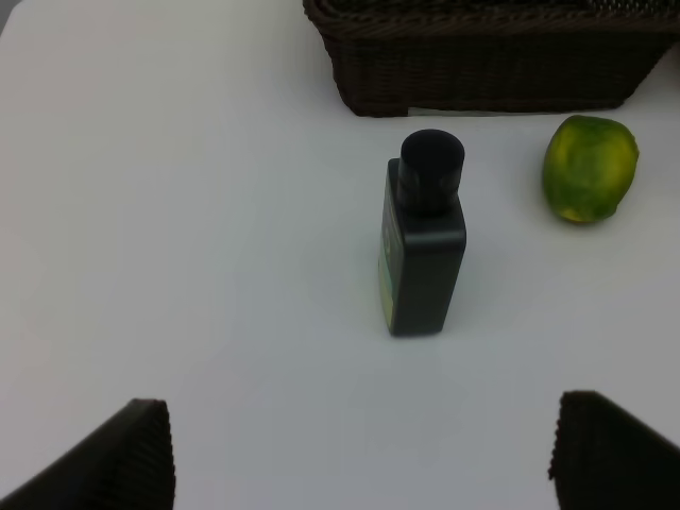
Q1. Should I tell a person facing the camera to turn to their right from the pump bottle at [421, 240] to find the green fruit at [589, 168]?
A1. No

Q2. If the green fruit at [589, 168] stays put and the pump bottle at [421, 240] is nudged sideways toward it, is the pump bottle at [421, 240] nudged right or left?
A2. Right

